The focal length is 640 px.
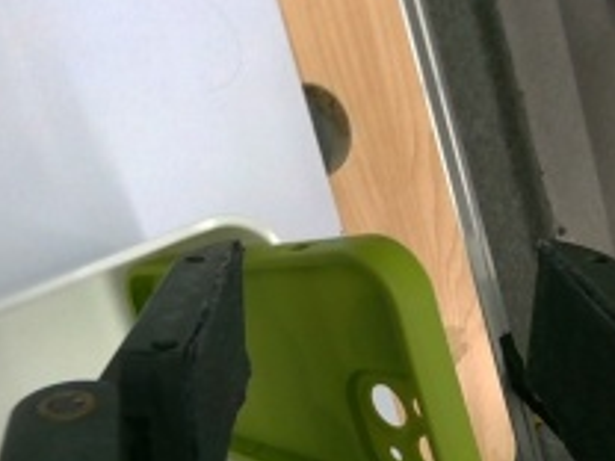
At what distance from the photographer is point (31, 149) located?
24.6 cm

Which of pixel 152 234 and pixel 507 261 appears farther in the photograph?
pixel 507 261

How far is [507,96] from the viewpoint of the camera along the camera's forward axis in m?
1.334

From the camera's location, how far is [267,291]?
183 millimetres

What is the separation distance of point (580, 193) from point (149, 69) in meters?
1.362

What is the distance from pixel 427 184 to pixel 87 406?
0.331m

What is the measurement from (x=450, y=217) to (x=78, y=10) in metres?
0.234

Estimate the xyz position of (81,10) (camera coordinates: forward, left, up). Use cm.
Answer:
(25.9, 8.9, 8.7)

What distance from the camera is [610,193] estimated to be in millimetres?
1512

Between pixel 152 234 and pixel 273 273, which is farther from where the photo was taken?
pixel 152 234

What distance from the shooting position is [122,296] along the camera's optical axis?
0.846 feet

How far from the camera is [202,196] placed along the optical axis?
11.13 inches

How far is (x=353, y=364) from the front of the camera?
0.551 ft

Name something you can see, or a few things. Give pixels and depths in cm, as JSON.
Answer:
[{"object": "case", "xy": [329, 370], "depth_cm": 17.7}]

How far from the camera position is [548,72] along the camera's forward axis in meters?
1.409

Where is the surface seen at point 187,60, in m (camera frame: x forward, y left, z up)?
(0.282, 0.052, 0.073)

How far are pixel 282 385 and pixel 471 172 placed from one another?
3.702 ft

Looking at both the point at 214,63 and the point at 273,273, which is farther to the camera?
the point at 214,63
